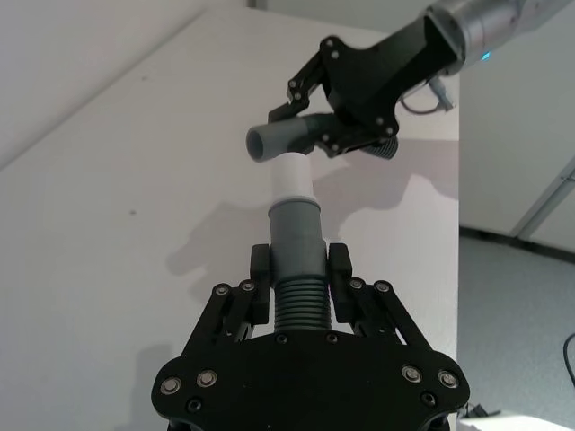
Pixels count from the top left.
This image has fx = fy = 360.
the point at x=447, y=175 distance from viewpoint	53 cm
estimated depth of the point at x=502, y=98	102 cm
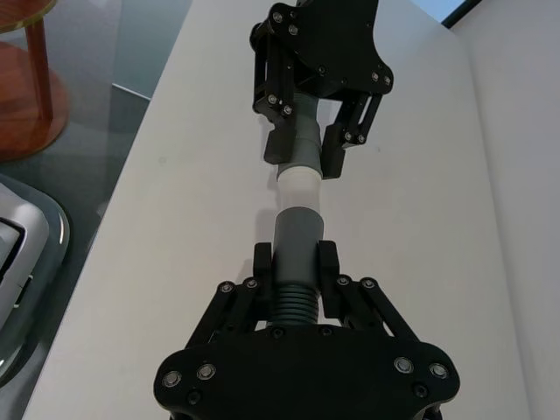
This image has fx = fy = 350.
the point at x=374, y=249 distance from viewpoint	37 cm
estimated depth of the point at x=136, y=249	27 cm
